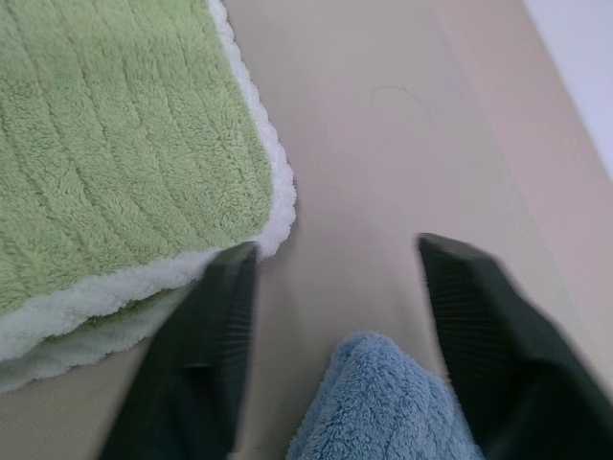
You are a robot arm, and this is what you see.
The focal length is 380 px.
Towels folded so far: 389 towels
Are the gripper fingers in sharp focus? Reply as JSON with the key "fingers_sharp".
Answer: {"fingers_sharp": false}
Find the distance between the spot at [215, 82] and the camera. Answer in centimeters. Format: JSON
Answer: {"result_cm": 14.6}
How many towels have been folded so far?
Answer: So far, 389 towels have been folded.
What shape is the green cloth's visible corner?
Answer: The corner of the green cloth is rounded.
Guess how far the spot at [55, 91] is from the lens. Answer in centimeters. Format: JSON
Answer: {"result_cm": 11.3}
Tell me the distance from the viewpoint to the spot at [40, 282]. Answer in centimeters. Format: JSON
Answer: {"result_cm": 9.6}
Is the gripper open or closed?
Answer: It is open
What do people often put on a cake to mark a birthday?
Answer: Candles
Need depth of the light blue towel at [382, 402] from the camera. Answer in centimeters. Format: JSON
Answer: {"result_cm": 11.5}
